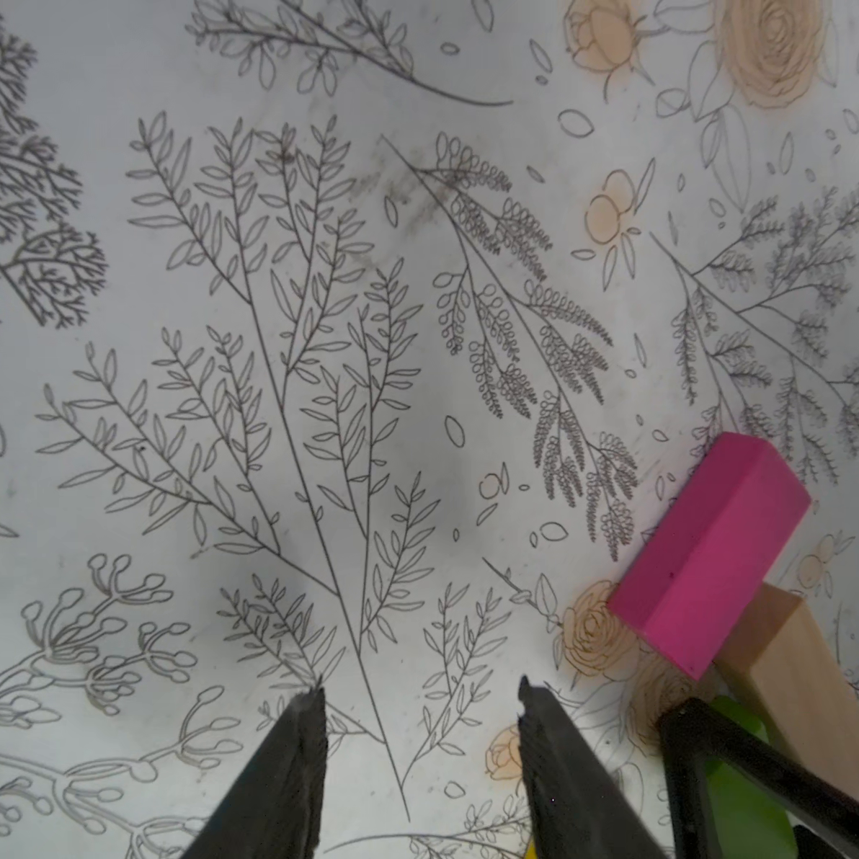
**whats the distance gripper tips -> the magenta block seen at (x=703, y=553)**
around 88 millimeters

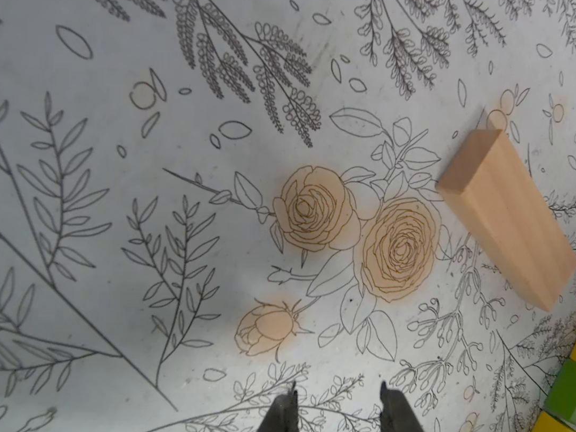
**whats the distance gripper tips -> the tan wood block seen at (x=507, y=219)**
around 97 millimeters

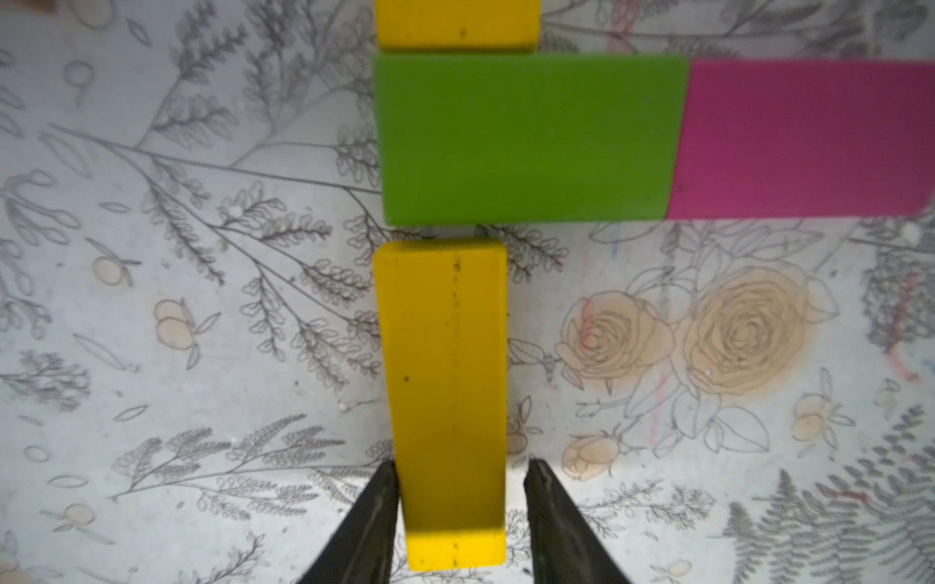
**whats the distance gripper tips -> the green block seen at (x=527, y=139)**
around 85 millimeters

